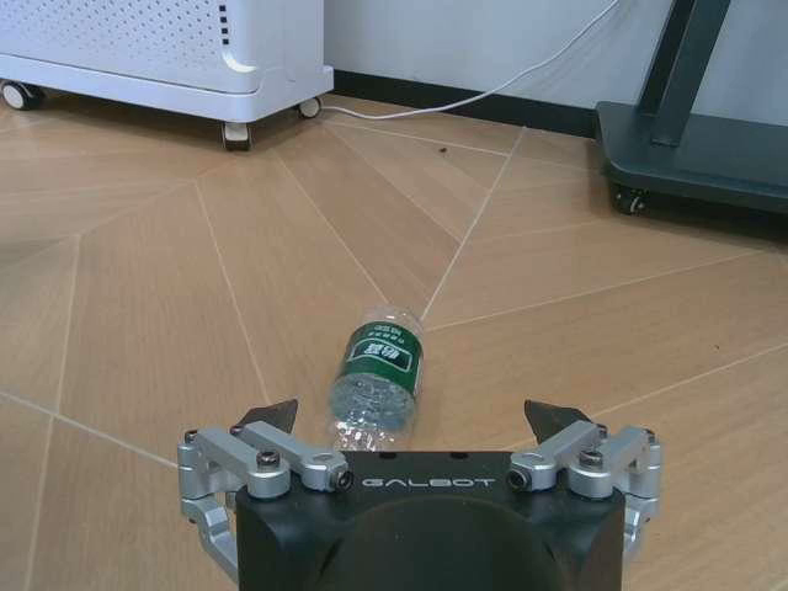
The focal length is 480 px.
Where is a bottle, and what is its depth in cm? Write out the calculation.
Position in the image: (373, 397)
Edge pixels: (338, 375), (420, 382)
Apparent size = sqrt((420 - 338)**2 + (382 - 375)**2) = 82 px
Real size ~ 5.8 cm
Distance from the camera = focal length * real size / apparent size = 480 * 5.8 / 82 = 34.0 cm
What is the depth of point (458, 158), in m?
0.88
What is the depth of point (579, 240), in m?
0.64
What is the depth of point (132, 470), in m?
0.31
